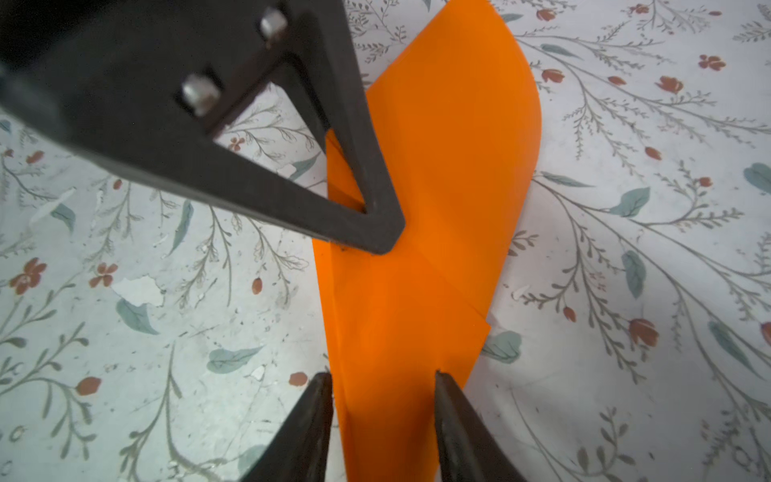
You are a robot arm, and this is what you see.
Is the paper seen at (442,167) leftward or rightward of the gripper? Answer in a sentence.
The side of the gripper that the paper seen at (442,167) is on is the right.
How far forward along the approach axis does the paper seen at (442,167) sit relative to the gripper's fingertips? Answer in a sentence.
The approach depth from the fingertips to the paper seen at (442,167) is about 5.8 centimetres.
